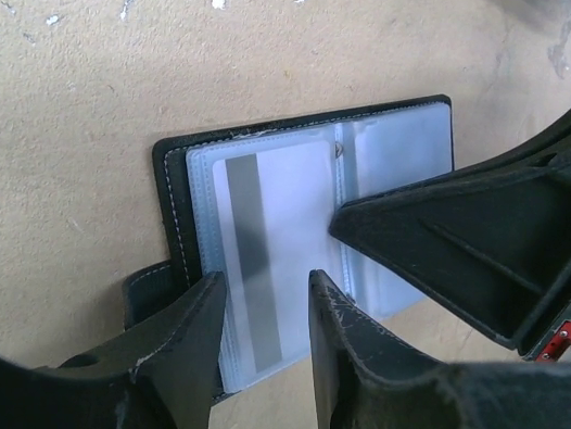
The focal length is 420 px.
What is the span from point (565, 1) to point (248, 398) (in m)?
0.331

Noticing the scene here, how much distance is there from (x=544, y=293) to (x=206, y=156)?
0.123m

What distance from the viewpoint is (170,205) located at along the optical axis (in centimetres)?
14.1

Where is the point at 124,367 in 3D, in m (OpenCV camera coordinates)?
(-0.025, 0.024, 0.067)

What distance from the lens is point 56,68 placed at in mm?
119

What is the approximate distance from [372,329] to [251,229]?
0.254ft

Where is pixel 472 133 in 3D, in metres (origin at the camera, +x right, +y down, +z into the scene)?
(0.111, -0.048, 0.247)

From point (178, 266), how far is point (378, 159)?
0.320 feet

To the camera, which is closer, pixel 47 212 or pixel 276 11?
pixel 47 212

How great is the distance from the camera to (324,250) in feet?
0.594

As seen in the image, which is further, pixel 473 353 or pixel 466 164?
pixel 473 353

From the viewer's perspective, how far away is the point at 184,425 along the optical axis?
8.6cm

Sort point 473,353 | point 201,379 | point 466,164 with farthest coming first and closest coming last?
point 473,353
point 466,164
point 201,379

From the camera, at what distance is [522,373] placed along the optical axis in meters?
0.032

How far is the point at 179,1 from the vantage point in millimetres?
136

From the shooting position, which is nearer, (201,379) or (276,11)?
(201,379)

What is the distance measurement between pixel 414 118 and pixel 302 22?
6.8 centimetres

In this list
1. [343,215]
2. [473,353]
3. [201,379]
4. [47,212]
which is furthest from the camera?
[473,353]

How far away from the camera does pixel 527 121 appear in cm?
28.4

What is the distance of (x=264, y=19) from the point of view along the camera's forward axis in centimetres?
15.5

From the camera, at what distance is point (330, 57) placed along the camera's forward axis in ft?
0.577

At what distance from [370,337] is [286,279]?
89 millimetres

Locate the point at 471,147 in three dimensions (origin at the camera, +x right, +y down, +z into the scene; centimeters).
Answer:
(11.1, -4.0, 24.9)
